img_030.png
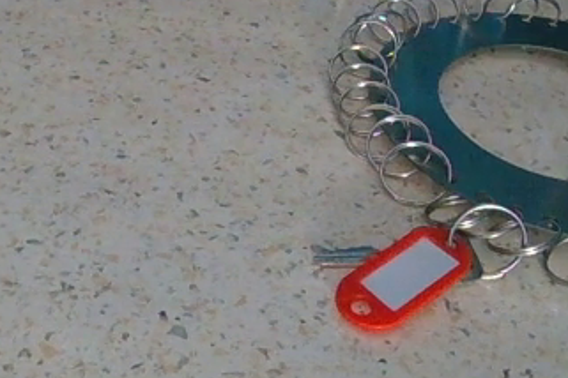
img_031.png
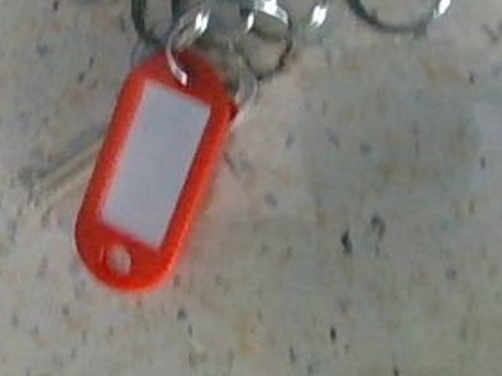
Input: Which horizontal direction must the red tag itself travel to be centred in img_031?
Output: right
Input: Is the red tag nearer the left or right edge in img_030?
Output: right
